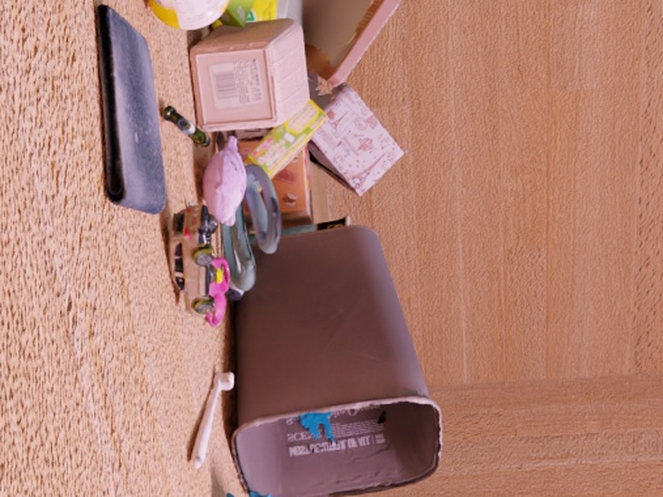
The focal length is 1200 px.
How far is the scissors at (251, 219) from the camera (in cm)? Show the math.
Edge pixels: (269, 175), (229, 297)
Actual span parallel to the image plane: about 12.0 cm
Span in pixels = sqrt((269 - 229)^2 + (297 - 175)^2) = 128 px
Distance = focal length * actual span / span in pixels = 1200 * 12.0 / 128 = 112.5 cm
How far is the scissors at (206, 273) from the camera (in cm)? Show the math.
Edge pixels: (205, 209), (208, 323)
Actual span parallel to the image plane: about 9.6 cm
Span in pixels = sqrt((208 - 205)^2 + (323 - 209)^2) = 114 px
Distance = focal length * actual span / span in pixels = 1200 * 9.6 / 114 = 101.1 cm
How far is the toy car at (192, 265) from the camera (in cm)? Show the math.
Edge pixels: (198, 204), (210, 324)
Actual span parallel to the image plane: about 8.9 cm
Span in pixels = sqrt((210 - 198)^2 + (324 - 204)^2) = 121 px
Distance = focal length * actual span / span in pixels = 1200 * 8.9 / 121 = 88.3 cm
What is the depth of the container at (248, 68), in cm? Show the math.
Edge pixels: (190, 75), (307, 75)
Actual span parallel to the image plane: about 10.7 cm
Span in pixels = 307 - 190 = 117 px
Distance = focal length * actual span / span in pixels = 1200 * 10.7 / 117 = 109.7 cm
